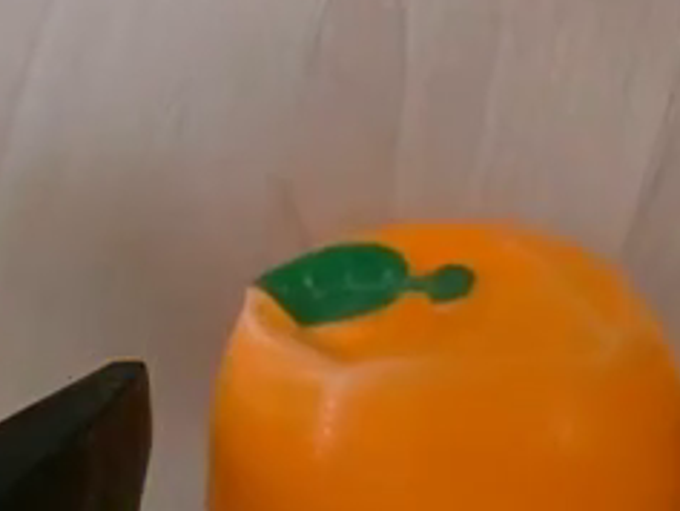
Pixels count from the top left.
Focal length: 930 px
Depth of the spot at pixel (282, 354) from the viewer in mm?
88 mm.
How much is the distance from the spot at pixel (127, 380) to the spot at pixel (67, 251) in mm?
30 mm.
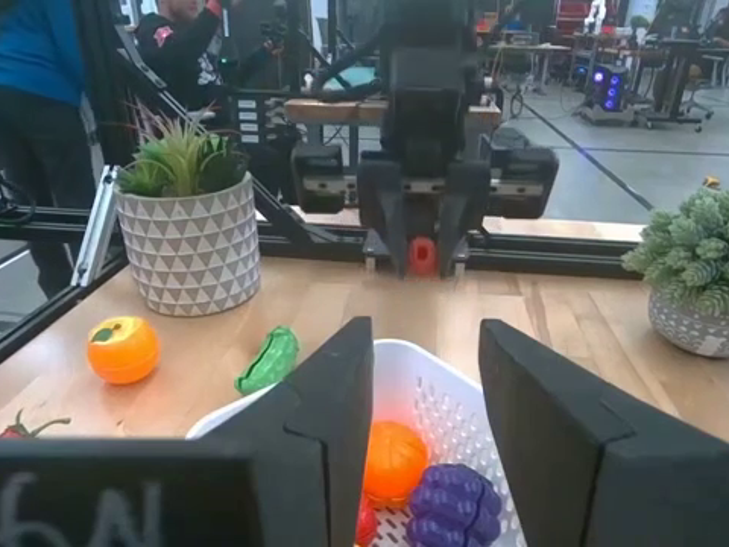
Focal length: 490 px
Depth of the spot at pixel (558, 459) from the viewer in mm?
72 mm.
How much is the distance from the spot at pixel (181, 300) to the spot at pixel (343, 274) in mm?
189 mm.
